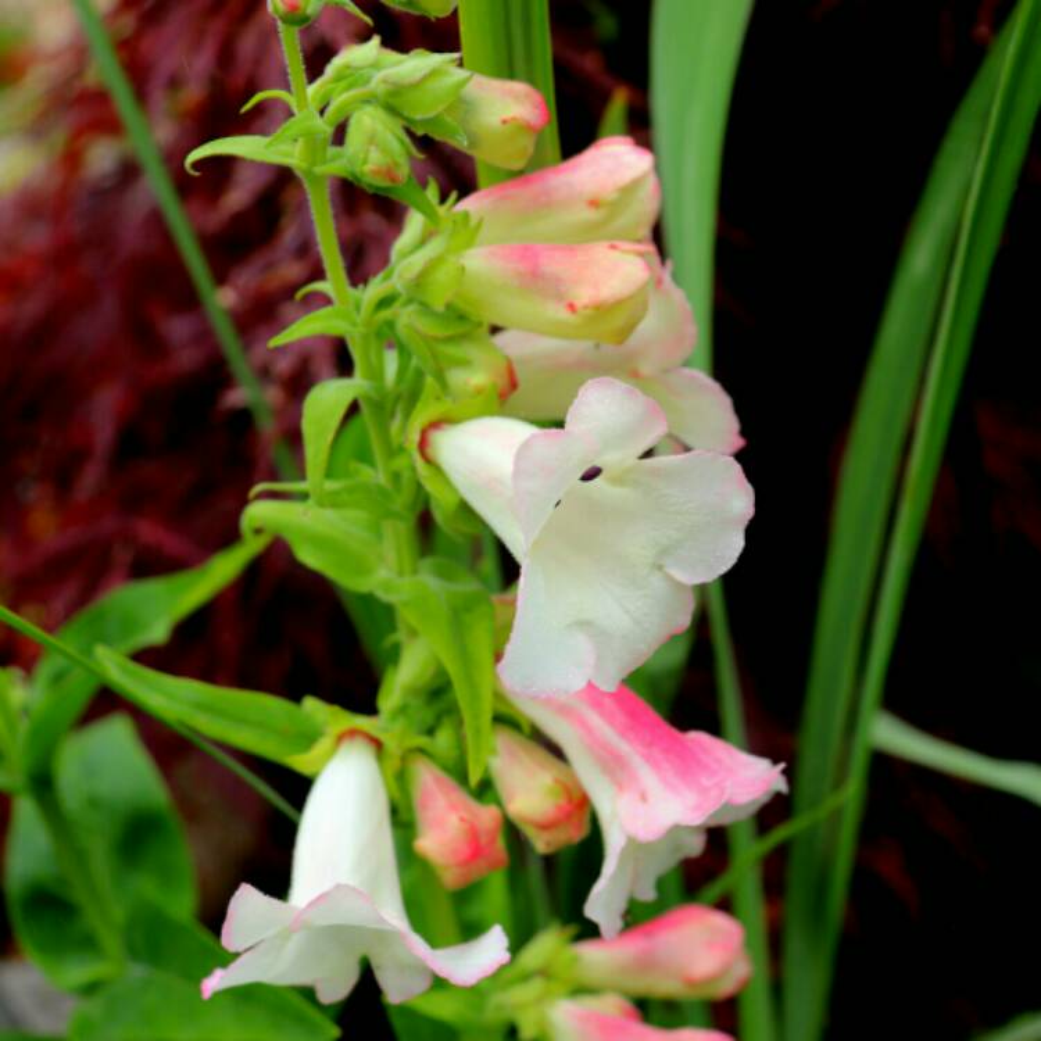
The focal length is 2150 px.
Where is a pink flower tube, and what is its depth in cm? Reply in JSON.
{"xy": [344, 902], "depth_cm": 24.6}
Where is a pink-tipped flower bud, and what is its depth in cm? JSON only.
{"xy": [573, 199], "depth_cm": 27.1}
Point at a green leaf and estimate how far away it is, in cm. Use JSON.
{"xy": [121, 633], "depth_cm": 34.9}
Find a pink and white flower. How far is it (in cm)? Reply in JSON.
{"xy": [596, 530], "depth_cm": 26.3}
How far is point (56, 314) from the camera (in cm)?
41.9
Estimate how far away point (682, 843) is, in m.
0.282
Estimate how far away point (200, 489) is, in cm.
40.9
